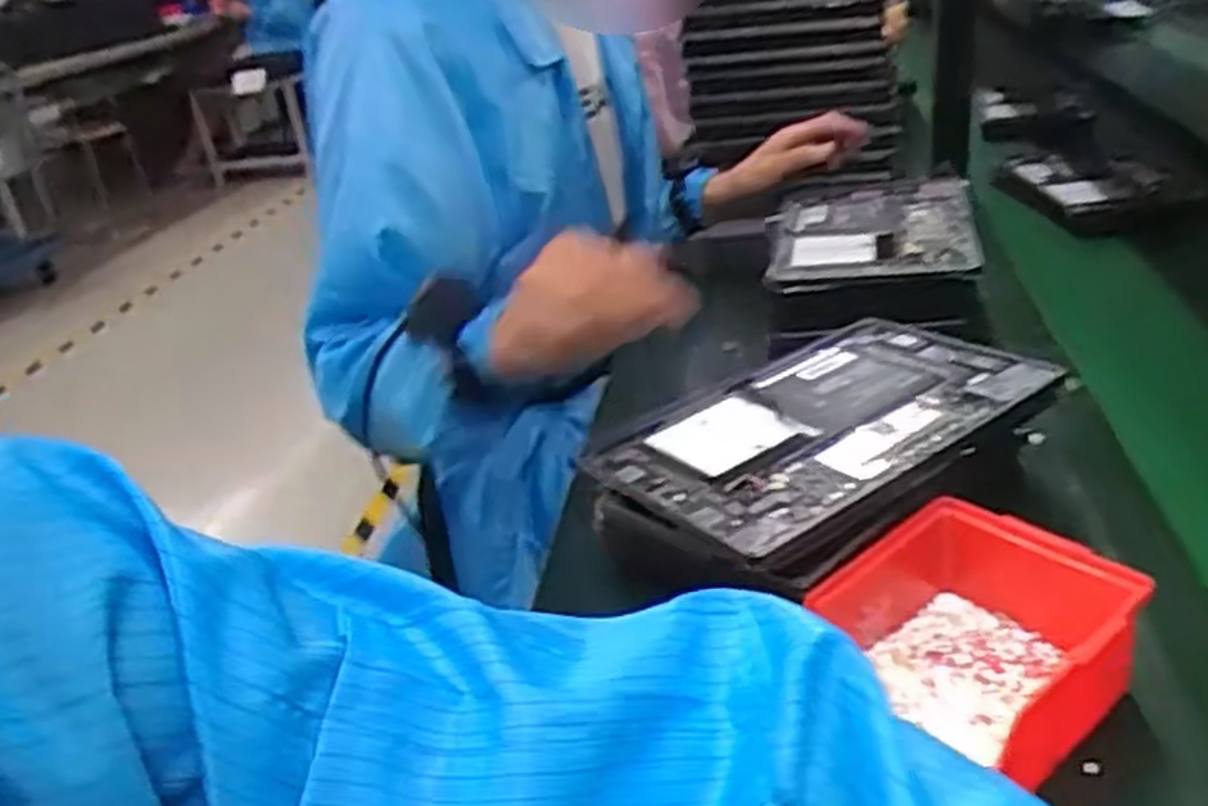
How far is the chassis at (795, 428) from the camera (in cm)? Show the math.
Endpoints: (586, 470), (1063, 371)
Real size ≈ 30.1 cm
Size in the image = √((1063 - 586)² + (470 - 371)²) = 487 px
Focal length ≈ 1010 px
Distance from the camera = focal length × real size / size in the image = 1010 × 30.1 / 487 = 62.4 cm
